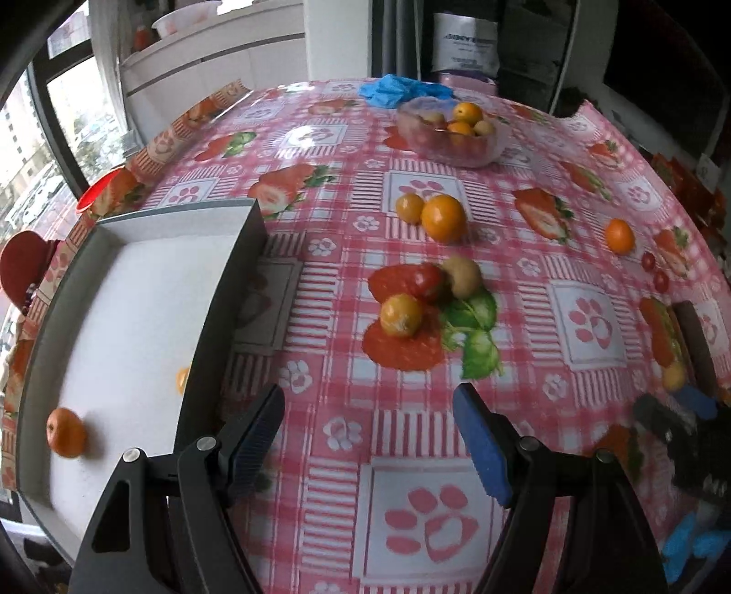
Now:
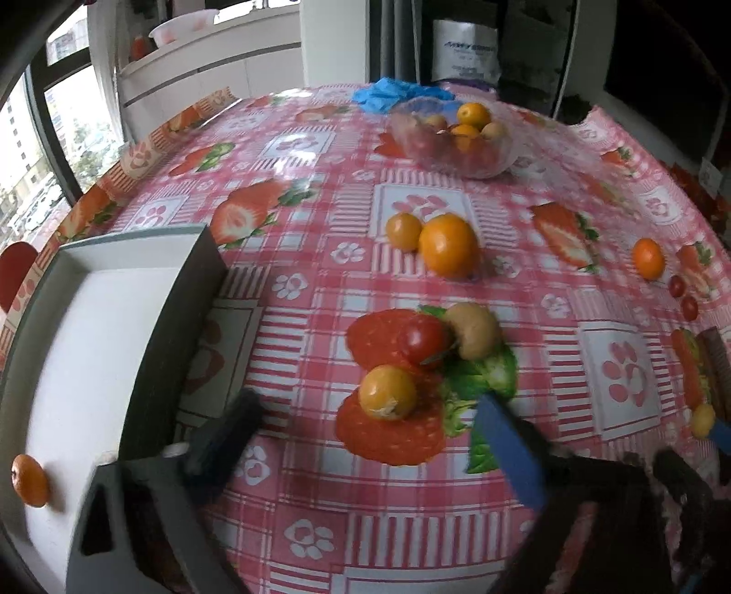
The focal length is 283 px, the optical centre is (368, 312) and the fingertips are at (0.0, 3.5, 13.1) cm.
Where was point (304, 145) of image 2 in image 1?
[321, 136]
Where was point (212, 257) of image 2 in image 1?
[260, 225]
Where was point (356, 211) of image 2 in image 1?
[370, 192]
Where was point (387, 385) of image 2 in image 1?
[400, 306]
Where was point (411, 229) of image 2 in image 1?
[415, 206]
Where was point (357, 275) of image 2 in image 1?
[374, 239]
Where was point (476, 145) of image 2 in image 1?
[468, 140]
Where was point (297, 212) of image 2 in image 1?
[322, 192]
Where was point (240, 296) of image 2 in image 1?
[281, 255]
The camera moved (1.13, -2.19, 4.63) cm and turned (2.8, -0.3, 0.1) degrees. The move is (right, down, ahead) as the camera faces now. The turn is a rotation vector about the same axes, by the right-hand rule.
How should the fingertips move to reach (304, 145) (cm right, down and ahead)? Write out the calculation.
In image 1: (321, 136)
Lens distortion: significant, but it mostly cancels in the depth
Without the rotation = (321, 136) rotated by (-2.8, 0.3, -0.1) degrees = (324, 155)
Shift in x = 324 - 304 = 20 px
Pixels from centre = 324 - 368 = -44 px
Depth = (focal length * move right - pixels from centre * move ahead) / shift = (283 * 1.13 - (-44) * 4.63) / 20 = (319.79 - (-203.72)) / 20 = 523.51 / 20 = 26.2 cm
Right of the camera ≈ -6.9 cm
Down from the camera ≈ -18.0 cm
Offset = (right, down, depth) - fingertips = (-6.9, -18.0, 26.2) - (0.0, 3.5, 13.1) = (-6.9, -21.5, 13.1) cm
Is that point where the fingertips would close? no
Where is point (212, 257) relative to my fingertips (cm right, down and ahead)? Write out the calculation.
In image 1: (260, 225)
Lens distortion: too large to triangulate
Depth ≈ 13.8 cm
Right of the camera ≈ -8.7 cm
Down from the camera ≈ -3.1 cm
Offset = (right, down, depth) - fingertips = (-8.7, -3.1, 13.8) - (0.0, 3.5, 13.1) = (-8.7, -6.6, 0.7) cm
Is that point where the fingertips would close? no
